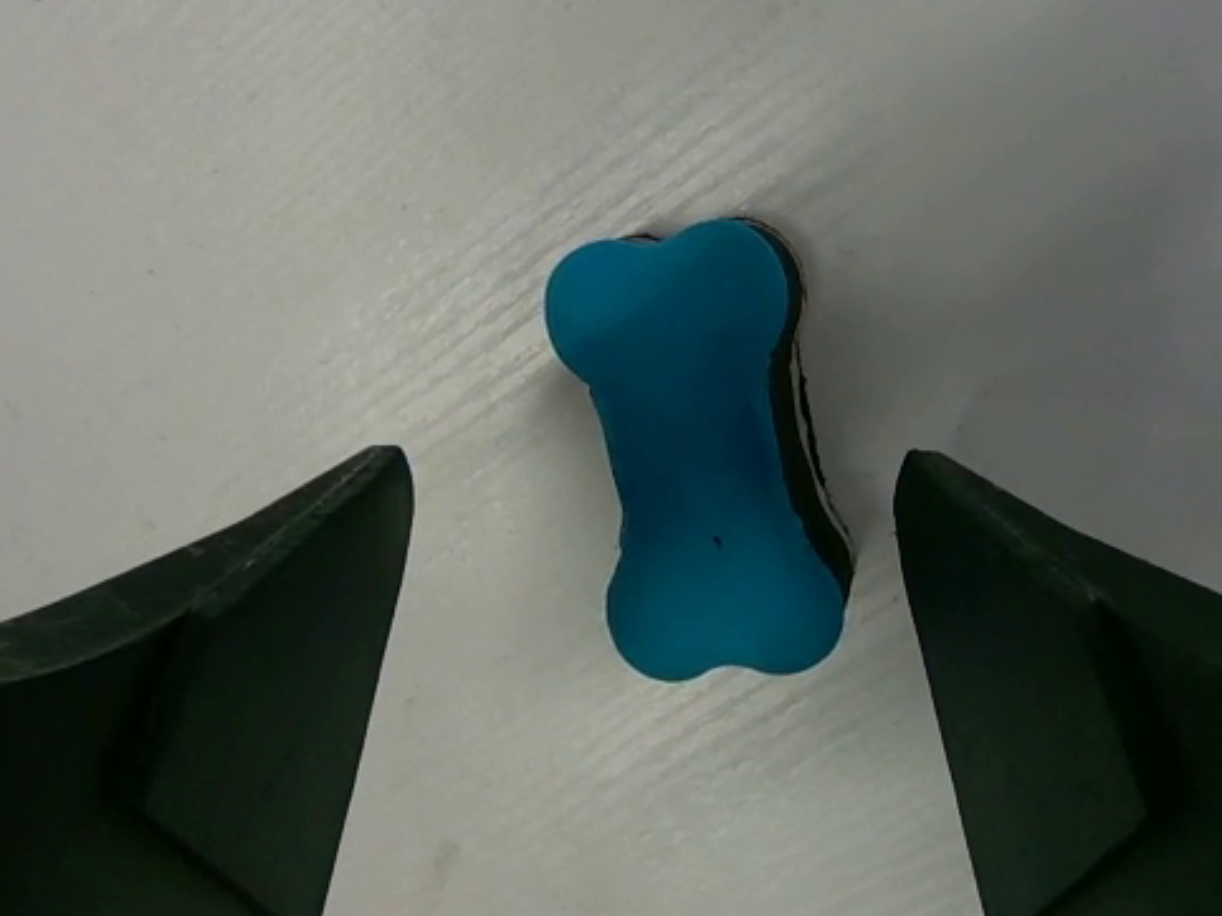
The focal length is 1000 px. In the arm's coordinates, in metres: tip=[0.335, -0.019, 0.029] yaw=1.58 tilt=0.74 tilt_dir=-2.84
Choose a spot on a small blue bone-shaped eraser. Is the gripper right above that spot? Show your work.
Small blue bone-shaped eraser: at (697, 487)
Where the gripper would land: (634, 454)
Offset right in the image ≈ 0.009 m
Offset up in the image ≈ -0.004 m
Image right, in the arm's axes = (cos(yaw), sin(yaw)) = (cos(1.58), sin(1.58)) = (-0.009, 1.000)
Image up, in the arm's axes = (-sin(yaw), cos(yaw)) = (-1.000, -0.009)
Move = offset right × image right + offset up × image up = 0.009 × (-0.009, 1.000) + (-0.004) × (-1.000, -0.009) = (0.004, 0.009) m
New position = tip + move = (0.335, -0.019) + (0.004, 0.009) = (0.339, -0.010) m
Distance to move = √(0.004² + 0.009²) = 0.010 m
Lined up (within 0.02 m)? 0.010 < 0.02, so yes
